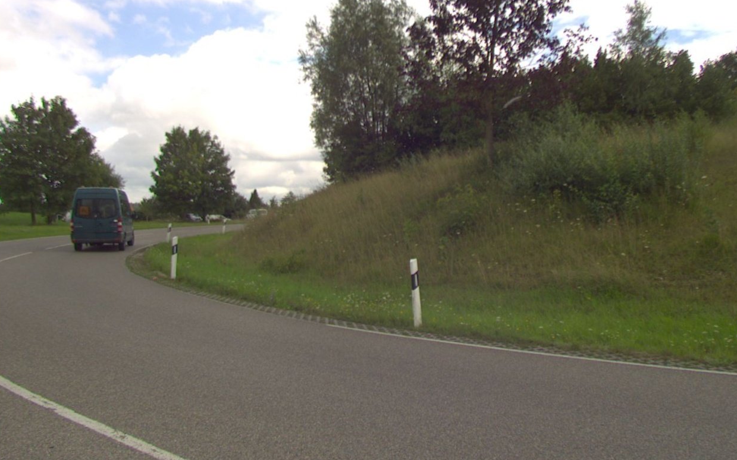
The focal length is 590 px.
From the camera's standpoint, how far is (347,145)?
2753 centimetres

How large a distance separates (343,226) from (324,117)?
9235mm

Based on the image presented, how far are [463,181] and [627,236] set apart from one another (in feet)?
19.9

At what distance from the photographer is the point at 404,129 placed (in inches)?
1063

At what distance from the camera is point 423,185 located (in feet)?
60.7

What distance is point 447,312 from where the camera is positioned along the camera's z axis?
1091 cm

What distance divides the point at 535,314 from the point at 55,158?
156 ft

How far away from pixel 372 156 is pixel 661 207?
50.6 feet

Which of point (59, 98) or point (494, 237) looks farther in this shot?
point (59, 98)

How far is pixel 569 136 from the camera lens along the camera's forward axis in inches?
701

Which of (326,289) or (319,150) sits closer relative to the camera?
(326,289)

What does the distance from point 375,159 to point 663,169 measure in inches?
562

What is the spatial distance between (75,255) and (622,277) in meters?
20.1

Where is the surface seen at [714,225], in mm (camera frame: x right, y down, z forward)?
(7249, -94, 12649)

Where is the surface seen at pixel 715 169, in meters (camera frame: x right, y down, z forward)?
(8.79, -1.50, 15.20)

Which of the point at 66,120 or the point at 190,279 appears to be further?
the point at 66,120

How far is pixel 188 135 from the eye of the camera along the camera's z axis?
2682 inches

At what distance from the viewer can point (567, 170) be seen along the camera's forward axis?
593 inches

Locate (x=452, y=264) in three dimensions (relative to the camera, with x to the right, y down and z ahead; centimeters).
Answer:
(193, 76, 1377)

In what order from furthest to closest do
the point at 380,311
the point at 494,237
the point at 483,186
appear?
the point at 483,186 > the point at 494,237 > the point at 380,311

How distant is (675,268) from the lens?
38.3 ft

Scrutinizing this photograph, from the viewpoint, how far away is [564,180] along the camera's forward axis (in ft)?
48.9

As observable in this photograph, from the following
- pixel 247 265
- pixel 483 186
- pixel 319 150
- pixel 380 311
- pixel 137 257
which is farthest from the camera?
pixel 319 150
